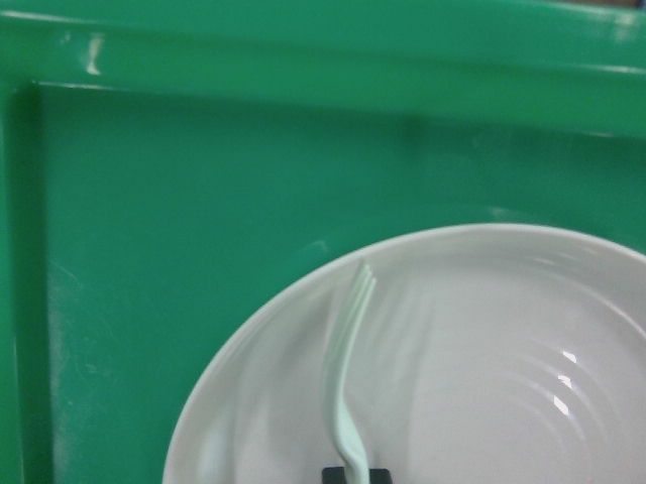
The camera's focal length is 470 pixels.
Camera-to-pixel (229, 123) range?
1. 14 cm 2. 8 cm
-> 1.
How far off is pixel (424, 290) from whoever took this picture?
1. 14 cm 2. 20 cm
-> 1.
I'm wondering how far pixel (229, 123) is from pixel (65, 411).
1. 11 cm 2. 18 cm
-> 1.
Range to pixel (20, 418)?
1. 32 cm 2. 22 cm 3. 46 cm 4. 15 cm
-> 4.
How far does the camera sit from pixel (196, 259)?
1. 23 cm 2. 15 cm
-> 2.
